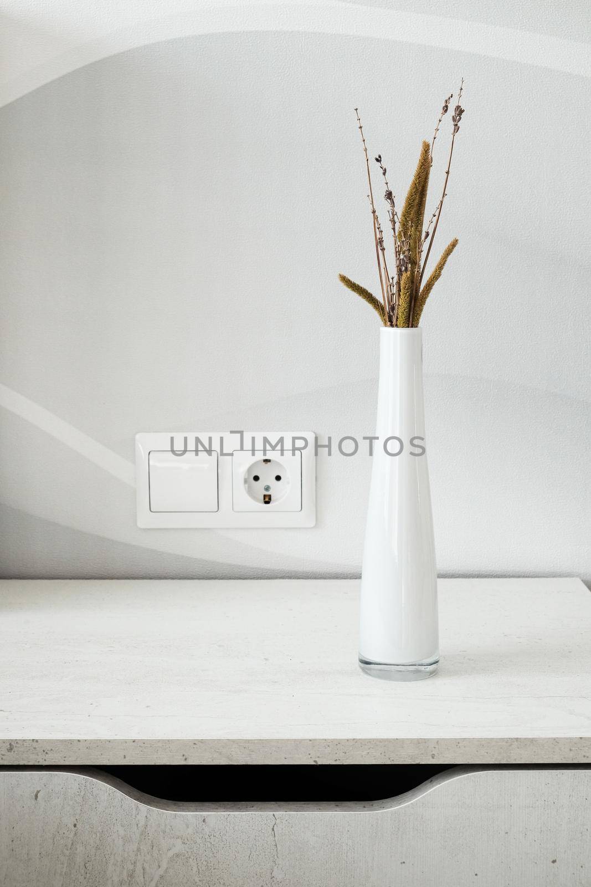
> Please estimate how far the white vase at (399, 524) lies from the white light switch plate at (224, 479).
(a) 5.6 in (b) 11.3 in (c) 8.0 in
b
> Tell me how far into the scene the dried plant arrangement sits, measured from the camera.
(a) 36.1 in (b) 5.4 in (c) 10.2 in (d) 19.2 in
a
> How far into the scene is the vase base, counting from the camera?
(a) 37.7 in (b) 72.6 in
a
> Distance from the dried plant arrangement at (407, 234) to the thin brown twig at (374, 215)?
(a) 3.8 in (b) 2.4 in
b
